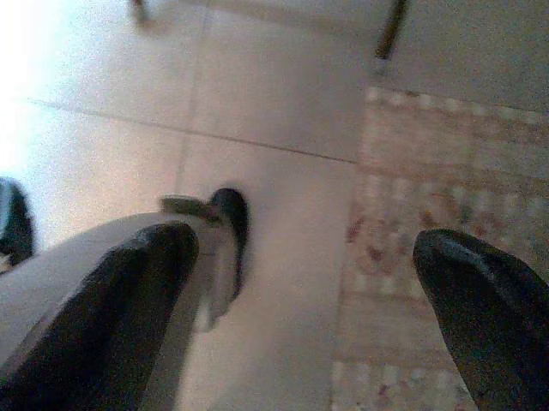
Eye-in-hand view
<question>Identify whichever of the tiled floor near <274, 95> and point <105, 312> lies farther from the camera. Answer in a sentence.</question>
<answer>The tiled floor near <274, 95> is further.</answer>
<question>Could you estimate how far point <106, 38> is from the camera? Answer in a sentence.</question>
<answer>I'd say 58.1 centimetres.</answer>
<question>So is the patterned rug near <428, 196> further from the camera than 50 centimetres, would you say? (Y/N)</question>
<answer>Y</answer>
